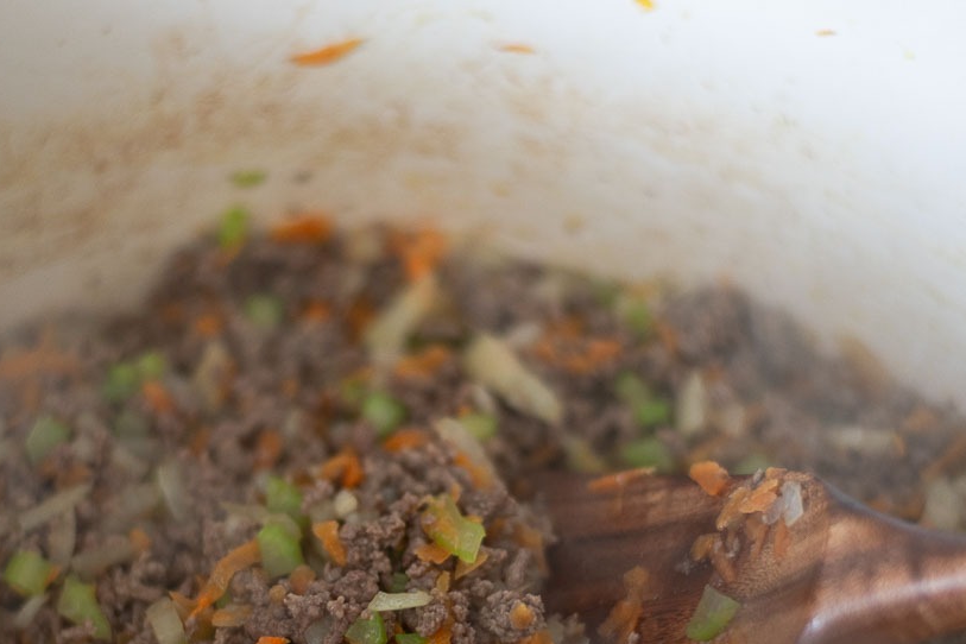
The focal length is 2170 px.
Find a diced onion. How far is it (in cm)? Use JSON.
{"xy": [510, 379], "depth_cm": 38.0}
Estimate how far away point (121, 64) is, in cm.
35.3
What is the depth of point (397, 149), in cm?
37.3
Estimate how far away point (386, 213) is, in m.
0.385
